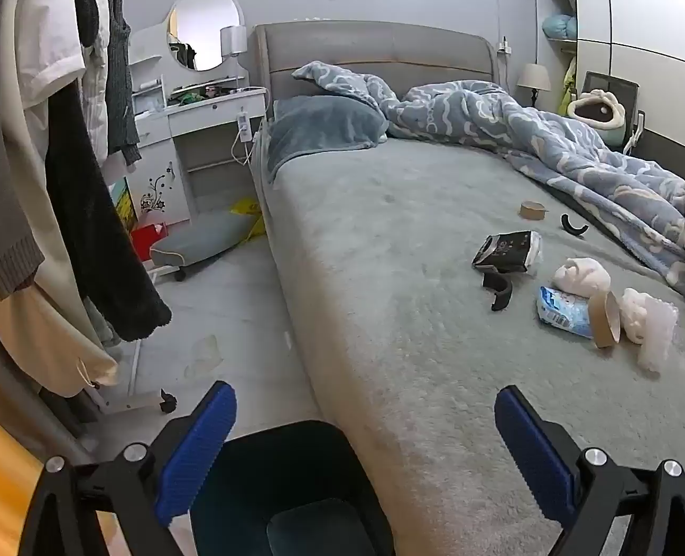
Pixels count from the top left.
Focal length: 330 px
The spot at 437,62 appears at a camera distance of 1.60 metres.
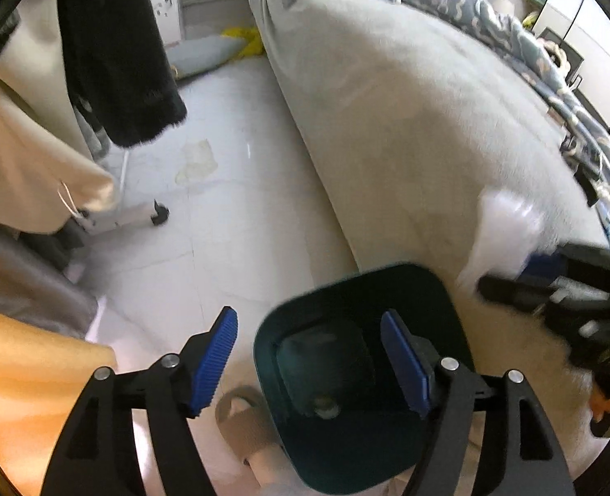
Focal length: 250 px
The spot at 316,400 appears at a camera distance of 0.42 metres.
